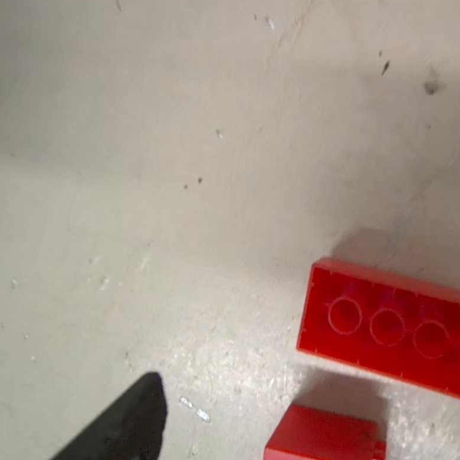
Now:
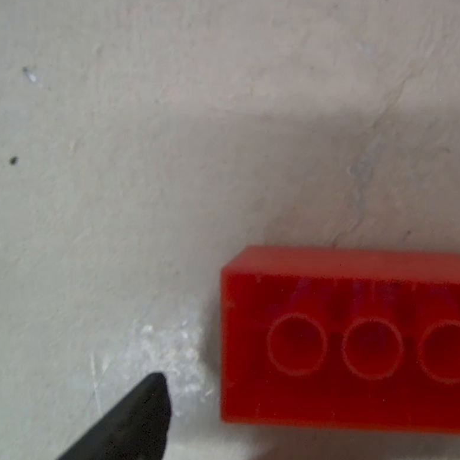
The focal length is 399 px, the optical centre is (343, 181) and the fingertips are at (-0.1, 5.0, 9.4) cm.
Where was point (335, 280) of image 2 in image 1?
[372, 283]
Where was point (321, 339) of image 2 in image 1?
[359, 316]
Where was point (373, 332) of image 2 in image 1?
[389, 319]
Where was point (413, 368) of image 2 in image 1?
[408, 344]
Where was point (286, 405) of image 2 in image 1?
[332, 349]
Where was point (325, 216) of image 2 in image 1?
[372, 249]
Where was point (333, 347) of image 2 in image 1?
[364, 322]
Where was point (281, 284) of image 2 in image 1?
[342, 279]
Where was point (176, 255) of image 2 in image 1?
[280, 253]
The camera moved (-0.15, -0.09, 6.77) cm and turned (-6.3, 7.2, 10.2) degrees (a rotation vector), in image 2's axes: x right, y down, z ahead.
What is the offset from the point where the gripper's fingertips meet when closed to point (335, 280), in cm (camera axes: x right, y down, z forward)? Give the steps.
In image 1: (372, 283)
Lens distortion: small
Without the rotation = (372, 283) rotated by (6.3, -7.2, -10.2) degrees = (335, 235)
Shift in y = 235 - 280 = -45 px
Pixels from centre = 235 - 181 = 54 px
Depth = (focal length * move down - pixels from centre * move ahead) / shift = (399 * (-0.09) - 54 * 6.77) / (-45) = (-35.91 - 365.58) / (-45) = -401.49 / (-45) = 8.9 cm
Right of the camera = (x - centre x) * depth / focal length = (335 - 343) * 8.9 / 399 = -0.2 cm
Down from the camera = (y - centre y) * depth / focal length = (280 - 181) * 8.9 / 399 = 2.2 cm
Offset = (right, down, depth) - fingertips = (-0.2, 2.2, 8.9) - (-0.1, 5.0, 9.4) = (-0.1, -2.8, -0.5) cm
Between the fingers? no
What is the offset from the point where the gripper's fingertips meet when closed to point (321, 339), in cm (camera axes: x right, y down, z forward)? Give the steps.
In image 1: (359, 316)
Lens distortion: small
Without the rotation = (359, 316) rotated by (6.3, -7.2, -10.2) degrees = (328, 268)
Shift in y = 268 - 339 = -71 px
Pixels from centre = 268 - 181 = 87 px
Depth = (focal length * move down - pixels from centre * move ahead) / shift = (399 * (-0.09) - 87 * 6.77) / (-71) = (-35.91 - 588.99) / (-71) = -624.9 / (-71) = 8.8 cm
Right of the camera: about -0.5 cm
Down from the camera: about 3.3 cm
Offset = (right, down, depth) - fingertips = (-0.5, 3.3, 8.8) - (-0.1, 5.0, 9.4) = (-0.4, -1.7, -0.6) cm
Between the fingers? no
